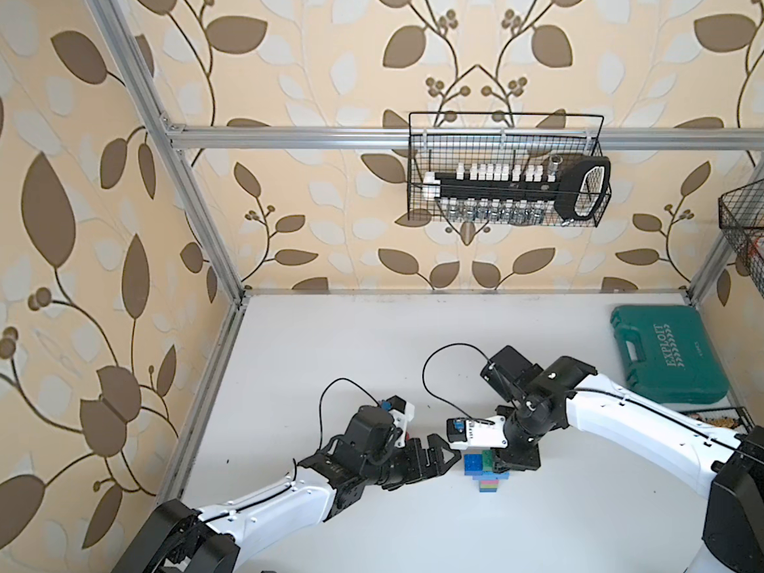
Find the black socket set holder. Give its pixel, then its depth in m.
(570, 187), 0.849 m
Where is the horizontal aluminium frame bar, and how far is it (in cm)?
(391, 138), 92.4 cm
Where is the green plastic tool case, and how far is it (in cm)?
(669, 354), 103.7 cm
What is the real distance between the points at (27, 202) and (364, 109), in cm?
55.5
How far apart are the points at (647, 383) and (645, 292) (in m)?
0.319
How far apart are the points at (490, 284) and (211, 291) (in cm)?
68.8
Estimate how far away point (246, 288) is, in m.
1.273
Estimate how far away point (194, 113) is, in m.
0.917
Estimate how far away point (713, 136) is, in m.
0.929
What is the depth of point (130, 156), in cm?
86.2
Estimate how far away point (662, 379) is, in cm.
100.6
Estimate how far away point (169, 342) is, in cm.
100.0
